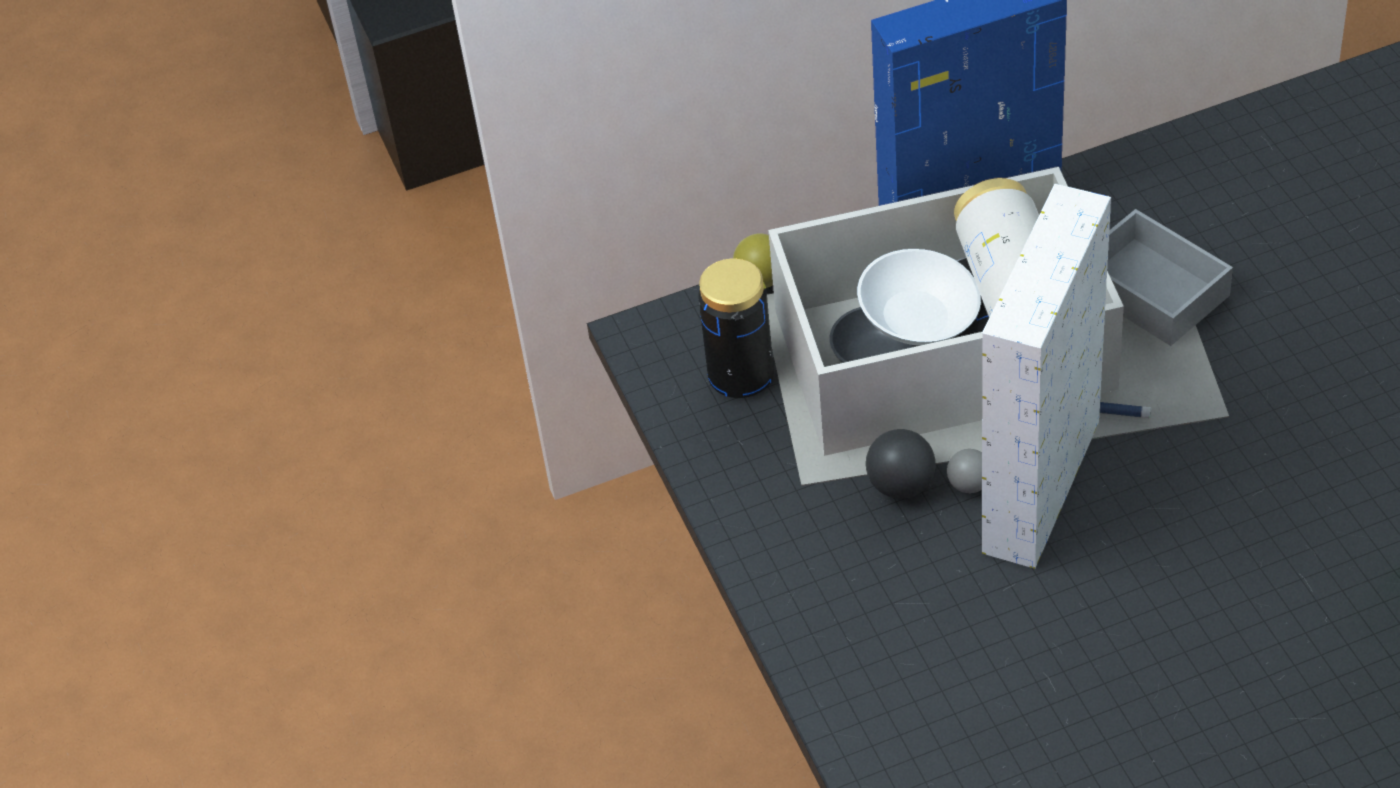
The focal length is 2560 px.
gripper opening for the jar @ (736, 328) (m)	0.07
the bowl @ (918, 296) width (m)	0.12
